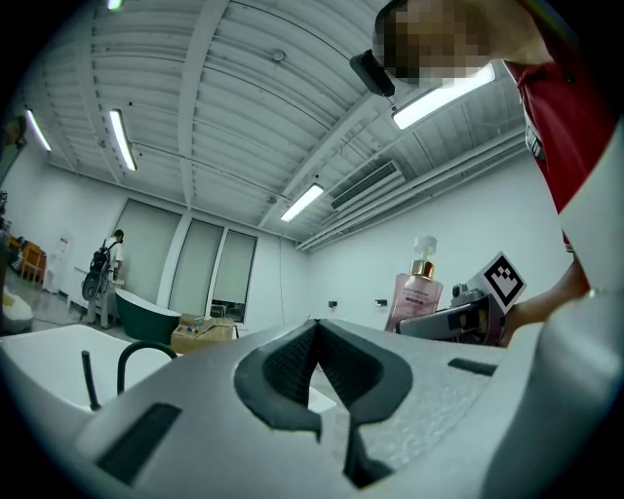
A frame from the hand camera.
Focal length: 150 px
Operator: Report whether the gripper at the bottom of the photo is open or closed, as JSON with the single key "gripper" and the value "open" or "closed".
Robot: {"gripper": "closed"}
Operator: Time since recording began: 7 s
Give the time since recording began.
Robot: It has been 7 s since recording began.
Operator: Where along the depth axis is the bottle located at (416, 291), counting from the camera in m?
Robot: 0.17
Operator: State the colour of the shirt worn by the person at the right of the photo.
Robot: The shirt is red.
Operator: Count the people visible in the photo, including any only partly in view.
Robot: There are two people visible.
